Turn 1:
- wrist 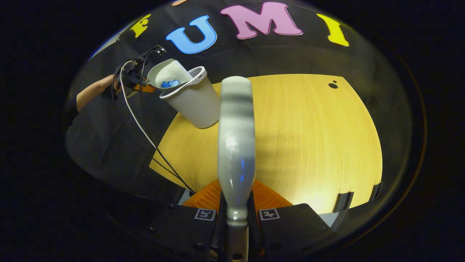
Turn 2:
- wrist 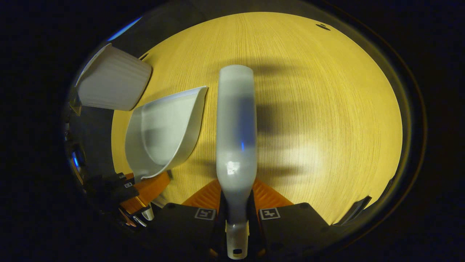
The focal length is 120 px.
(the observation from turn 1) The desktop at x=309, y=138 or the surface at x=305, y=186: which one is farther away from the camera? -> the desktop at x=309, y=138
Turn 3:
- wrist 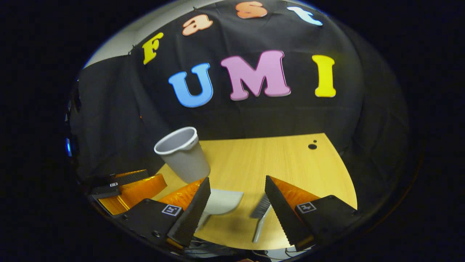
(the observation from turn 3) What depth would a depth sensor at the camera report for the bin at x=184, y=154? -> 388 mm
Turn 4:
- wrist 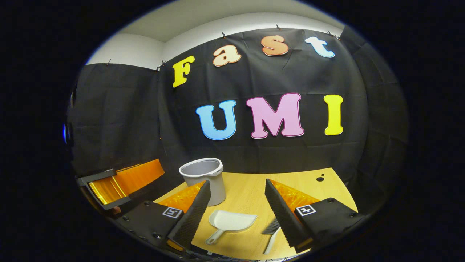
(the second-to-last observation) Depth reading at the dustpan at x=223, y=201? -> 360 mm
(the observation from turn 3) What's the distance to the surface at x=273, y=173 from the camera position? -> 451 mm
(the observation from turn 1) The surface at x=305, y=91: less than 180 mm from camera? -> no
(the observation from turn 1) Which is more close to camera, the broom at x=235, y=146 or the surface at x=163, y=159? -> the broom at x=235, y=146
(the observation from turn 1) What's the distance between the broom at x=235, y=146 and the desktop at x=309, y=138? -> 322 mm
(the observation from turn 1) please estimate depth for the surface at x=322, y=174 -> 232 mm
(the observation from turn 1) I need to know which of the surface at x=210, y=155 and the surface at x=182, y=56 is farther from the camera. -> the surface at x=182, y=56
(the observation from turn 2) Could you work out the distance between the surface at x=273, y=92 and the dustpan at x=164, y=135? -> 197 mm
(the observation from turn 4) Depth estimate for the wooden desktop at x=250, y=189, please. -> 560 mm
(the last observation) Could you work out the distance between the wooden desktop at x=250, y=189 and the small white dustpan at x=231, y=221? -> 265 mm
